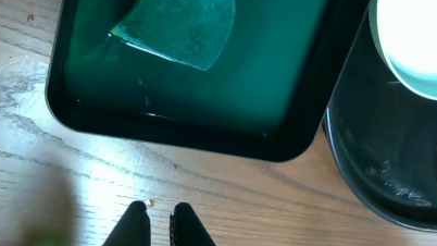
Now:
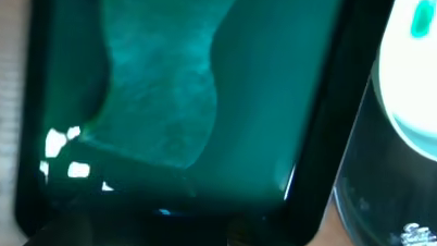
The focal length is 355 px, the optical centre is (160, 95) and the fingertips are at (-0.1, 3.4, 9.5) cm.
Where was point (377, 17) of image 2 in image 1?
out of view
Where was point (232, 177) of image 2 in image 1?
[238, 95]
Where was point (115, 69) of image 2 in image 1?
out of view
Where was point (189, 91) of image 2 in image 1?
out of view
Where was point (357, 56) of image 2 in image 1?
out of view
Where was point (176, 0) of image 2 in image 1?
out of view
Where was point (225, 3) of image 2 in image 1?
out of view
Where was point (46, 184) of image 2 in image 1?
[70, 79]
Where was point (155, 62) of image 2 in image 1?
out of view
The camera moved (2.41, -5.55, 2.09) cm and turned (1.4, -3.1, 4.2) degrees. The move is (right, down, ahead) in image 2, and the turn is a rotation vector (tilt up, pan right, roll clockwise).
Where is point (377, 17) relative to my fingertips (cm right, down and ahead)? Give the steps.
In image 1: out of view, so can't triangulate
Depth ≈ 19.6 cm
Right of the camera = (x - centre x) * depth / focal length = (377 - 160) * 19.6 / 355 = 12.0 cm
Down from the camera = (y - centre y) * depth / focal length = (17 - 95) * 19.6 / 355 = -4.3 cm
From the fingertips = (right, down, depth) - fingertips = (12.0, -4.3, 19.6) - (-0.1, 3.4, 9.5) = (12.1, -7.7, 10.1) cm
Would closing now pinch that exact spot? no
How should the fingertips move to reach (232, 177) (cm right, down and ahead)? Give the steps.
In image 1: (238, 95)
Lens distortion: small
With the camera's turn undone = (238, 95) rotated by (-1.4, 3.1, -4.2) degrees = (258, 97)
Parallax in y = 97 - 177 = -80 px
Pixels from centre = 97 - 95 = 2 px
Depth = (focal length * move down - pixels from centre * move ahead) / parallax = (355 * (-5.55) - 2 * 2.09) / (-80) = (-1970.25 - 4.18) / (-80) = -1974.43 / (-80) = 24.7 cm
Right of the camera = (x - centre x) * depth / focal length = (232 - 160) * 24.7 / 355 = 5.0 cm
Down from the camera = (y - centre y) * depth / focal length = (177 - 95) * 24.7 / 355 = 5.7 cm
From the fingertips = (right, down, depth) - fingertips = (5.0, 5.7, 24.7) - (-0.1, 3.4, 9.5) = (5.1, 2.3, 15.2) cm
Would closing now pinch that exact spot? no
